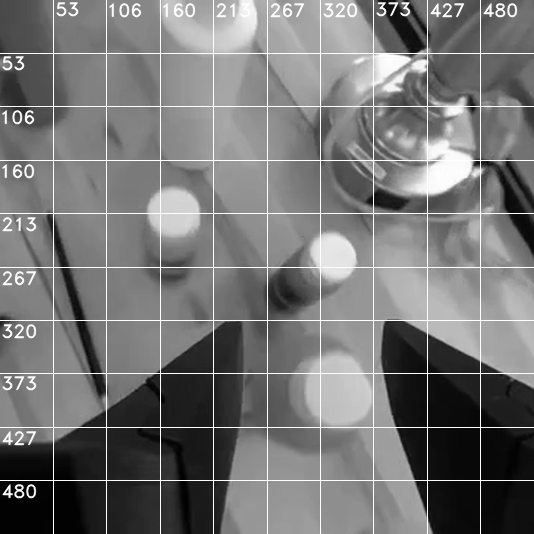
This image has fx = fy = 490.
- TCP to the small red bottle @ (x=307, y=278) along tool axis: 154 mm.
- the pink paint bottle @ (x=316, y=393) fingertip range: 72 mm.
